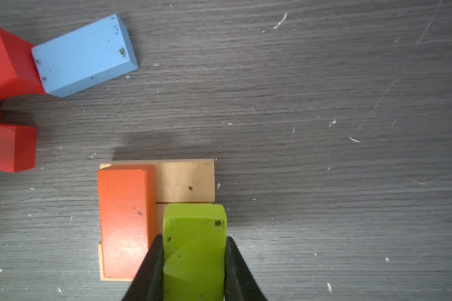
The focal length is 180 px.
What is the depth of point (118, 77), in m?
0.126
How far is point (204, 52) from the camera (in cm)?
12.1
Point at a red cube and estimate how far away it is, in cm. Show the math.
Position in the image: (3, 143)
Edge pixels: (2, 170), (6, 124)
Apparent size = √((6 - 2)² + (170 - 124)²) = 46 px
True size ≈ 3.0 cm
Distance from the camera = focal length × true size / apparent size = 180 × 3.0 / 46 = 11.7 cm
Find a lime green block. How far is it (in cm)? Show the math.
Position in the image: (194, 223)
Edge pixels: (163, 252), (224, 252)
Apparent size = 224 - 163 = 61 px
True size ≈ 2.7 cm
Distance from the camera = focal length × true size / apparent size = 180 × 2.7 / 61 = 8.0 cm
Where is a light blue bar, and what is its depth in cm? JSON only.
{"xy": [88, 56], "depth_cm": 11.2}
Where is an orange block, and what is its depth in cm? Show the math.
Position in the image: (127, 200)
Edge pixels: (100, 223), (156, 221)
Apparent size = √((156 - 100)² + (223 - 221)²) = 56 px
True size ≈ 3.1 cm
Distance from the camera = focal length × true size / apparent size = 180 × 3.1 / 56 = 10.0 cm
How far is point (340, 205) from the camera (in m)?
0.119
